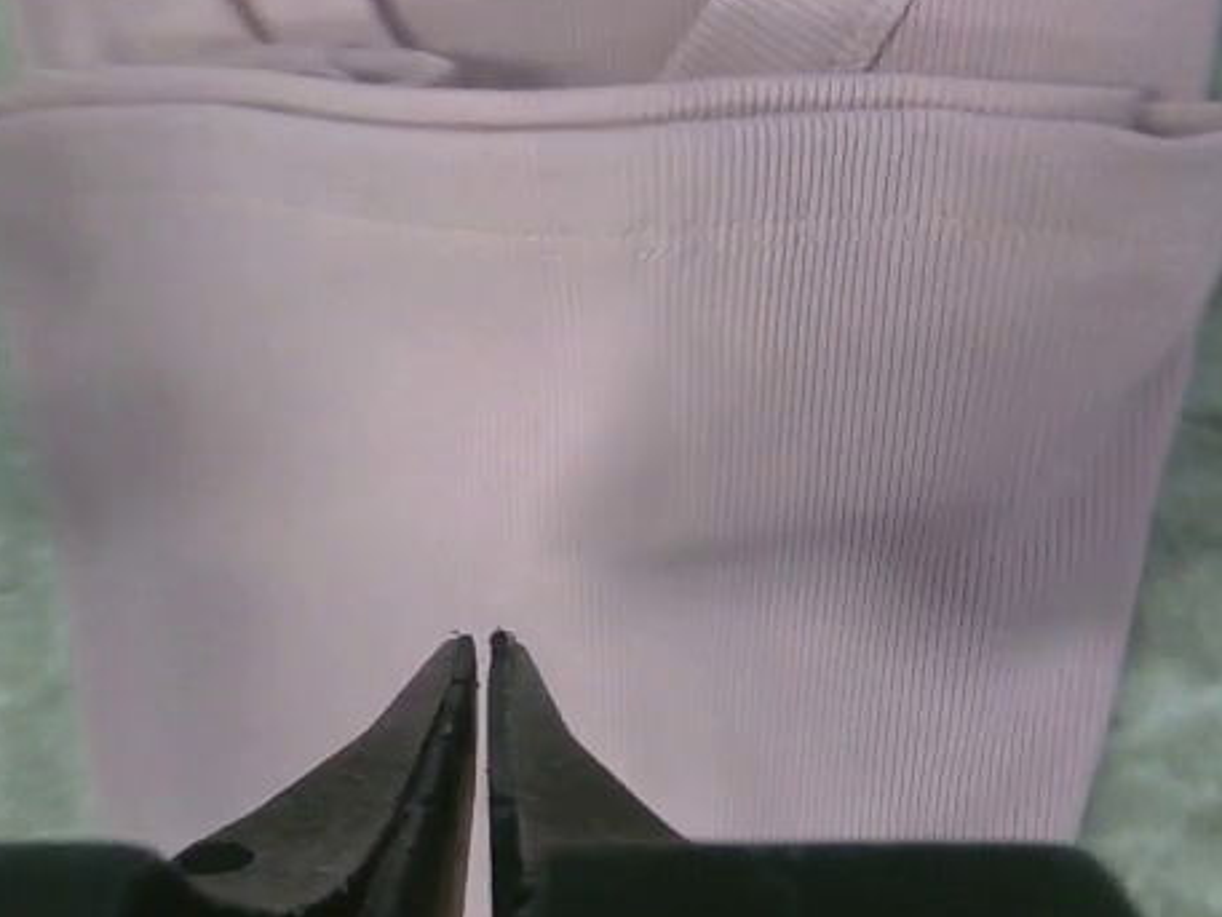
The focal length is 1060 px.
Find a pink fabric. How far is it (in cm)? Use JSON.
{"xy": [685, 292], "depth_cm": 16.0}
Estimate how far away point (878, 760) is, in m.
0.188
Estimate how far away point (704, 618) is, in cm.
18.8
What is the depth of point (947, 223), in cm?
14.4
